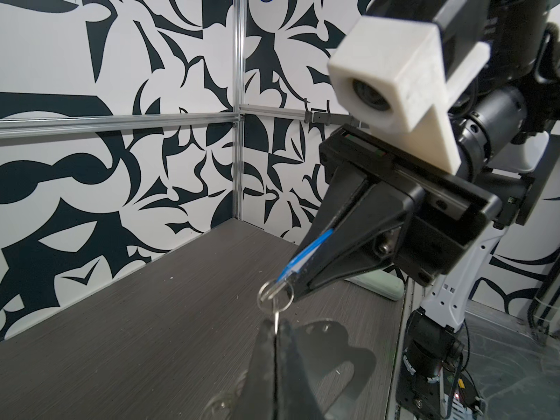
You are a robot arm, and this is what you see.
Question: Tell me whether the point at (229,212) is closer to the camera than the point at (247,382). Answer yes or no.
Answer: No

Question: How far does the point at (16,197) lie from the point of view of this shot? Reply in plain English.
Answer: Approximately 47.6 centimeters.

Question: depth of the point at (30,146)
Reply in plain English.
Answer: It's about 47.2 centimeters away.

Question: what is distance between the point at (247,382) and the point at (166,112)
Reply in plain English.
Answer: Close to 79.1 centimeters.

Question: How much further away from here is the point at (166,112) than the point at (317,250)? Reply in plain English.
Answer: by 57.0 centimeters

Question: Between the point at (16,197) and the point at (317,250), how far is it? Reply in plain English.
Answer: Estimated: 66.9 centimeters.

